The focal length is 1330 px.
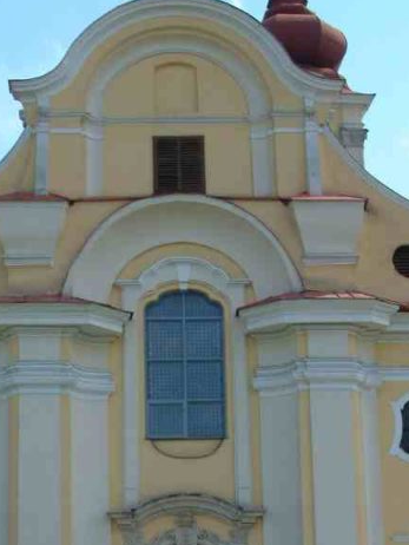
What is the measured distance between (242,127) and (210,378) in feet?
18.8

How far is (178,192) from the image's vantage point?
95.5ft

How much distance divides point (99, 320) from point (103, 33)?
6666mm

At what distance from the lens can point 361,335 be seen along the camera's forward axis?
28.5 metres

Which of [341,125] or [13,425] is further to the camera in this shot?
[341,125]

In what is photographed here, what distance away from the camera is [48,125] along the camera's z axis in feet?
97.2

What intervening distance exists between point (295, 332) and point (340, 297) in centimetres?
117

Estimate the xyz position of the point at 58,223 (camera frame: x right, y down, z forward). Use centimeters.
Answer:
(-315, -105, 2865)

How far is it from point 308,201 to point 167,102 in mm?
4118

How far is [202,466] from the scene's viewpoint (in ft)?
91.7

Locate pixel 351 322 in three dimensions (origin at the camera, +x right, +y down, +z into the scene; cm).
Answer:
(308, 105, 2792)

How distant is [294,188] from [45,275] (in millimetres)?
5785

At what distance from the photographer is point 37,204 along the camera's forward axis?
93.8ft

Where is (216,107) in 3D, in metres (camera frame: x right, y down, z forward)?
(0.26, -3.70, 30.28)

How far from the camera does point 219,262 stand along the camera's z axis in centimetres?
2917

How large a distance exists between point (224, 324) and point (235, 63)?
609 cm

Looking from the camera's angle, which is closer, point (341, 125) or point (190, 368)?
point (190, 368)

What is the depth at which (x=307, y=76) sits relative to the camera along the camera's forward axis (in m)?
30.0

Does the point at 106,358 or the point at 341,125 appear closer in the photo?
the point at 106,358

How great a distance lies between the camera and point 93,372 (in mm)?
28203

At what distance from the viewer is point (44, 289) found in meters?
28.4
